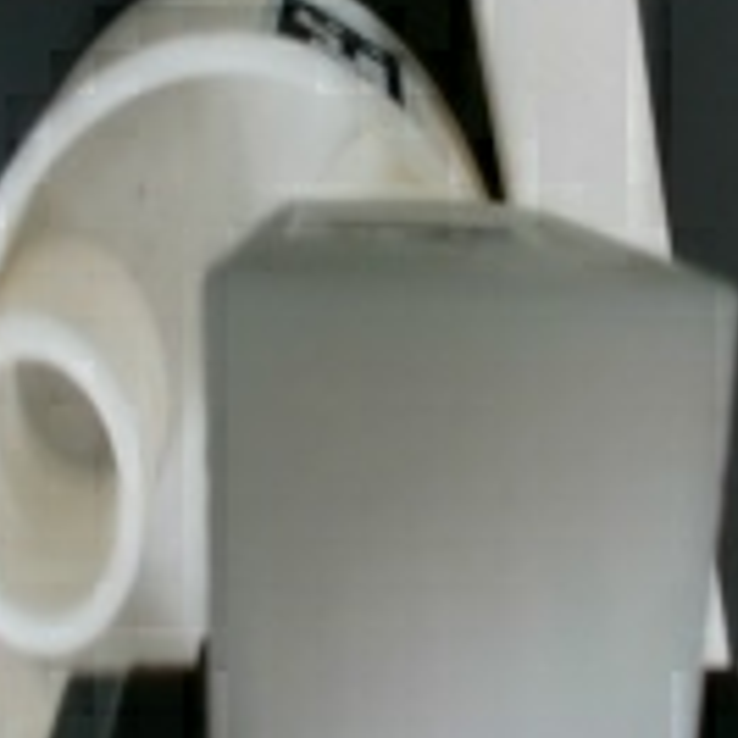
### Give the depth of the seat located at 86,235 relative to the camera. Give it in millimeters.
146 mm

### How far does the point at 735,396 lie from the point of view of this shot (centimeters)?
16.5 cm

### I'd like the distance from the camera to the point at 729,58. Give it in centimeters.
15.1 cm

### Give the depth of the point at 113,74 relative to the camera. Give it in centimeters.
12.3 cm

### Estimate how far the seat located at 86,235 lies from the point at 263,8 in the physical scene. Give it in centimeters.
3.8 cm

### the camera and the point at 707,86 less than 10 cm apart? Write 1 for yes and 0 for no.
0

